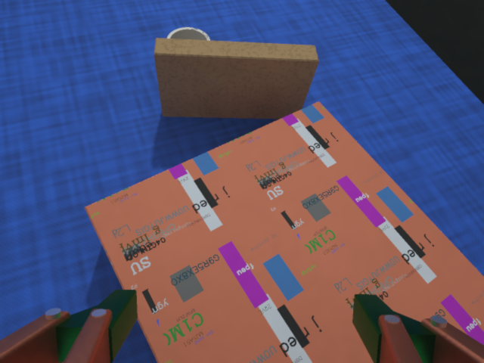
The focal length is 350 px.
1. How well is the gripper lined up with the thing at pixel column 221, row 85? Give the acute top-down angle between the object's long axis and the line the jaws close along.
About 5°
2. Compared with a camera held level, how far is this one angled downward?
About 59°
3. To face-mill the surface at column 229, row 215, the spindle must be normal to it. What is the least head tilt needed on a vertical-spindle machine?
About 0°
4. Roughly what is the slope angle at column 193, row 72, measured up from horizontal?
About 90°
